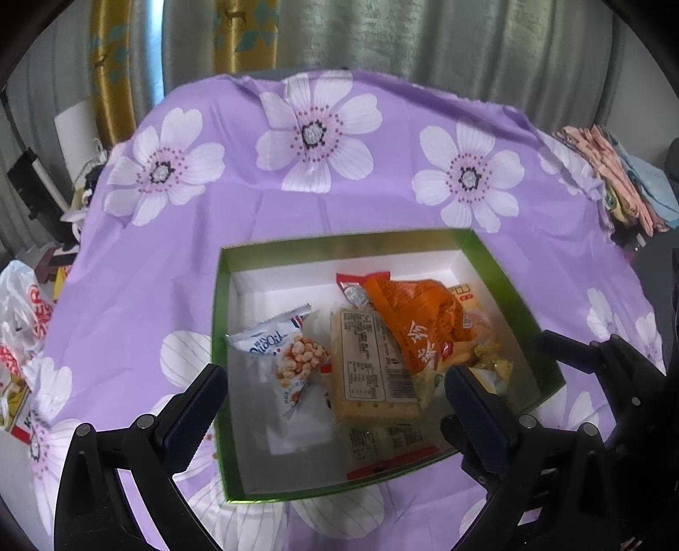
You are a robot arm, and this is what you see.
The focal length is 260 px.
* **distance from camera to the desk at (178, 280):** 26.1 centimetres
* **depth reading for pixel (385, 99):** 36.3 centimetres
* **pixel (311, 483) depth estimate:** 16.2 centimetres
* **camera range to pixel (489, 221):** 40.6 centimetres
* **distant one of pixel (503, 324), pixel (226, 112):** pixel (226, 112)
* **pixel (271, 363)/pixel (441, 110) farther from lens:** pixel (441, 110)
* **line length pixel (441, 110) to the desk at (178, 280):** 49.5 centimetres
